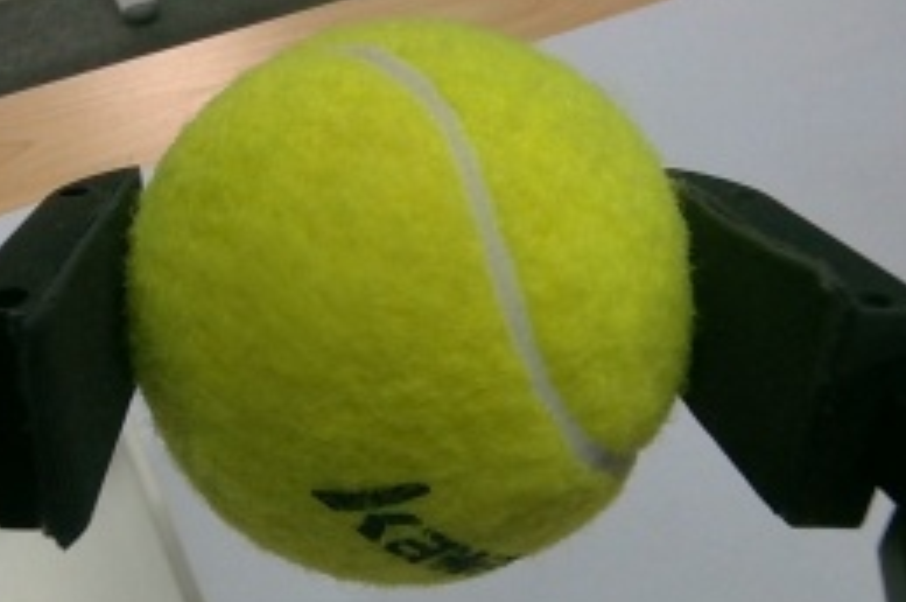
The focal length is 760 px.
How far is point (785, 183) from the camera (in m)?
0.343
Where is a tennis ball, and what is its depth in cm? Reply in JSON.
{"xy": [407, 257], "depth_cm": 5.9}
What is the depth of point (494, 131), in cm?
6.2
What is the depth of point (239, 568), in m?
0.238
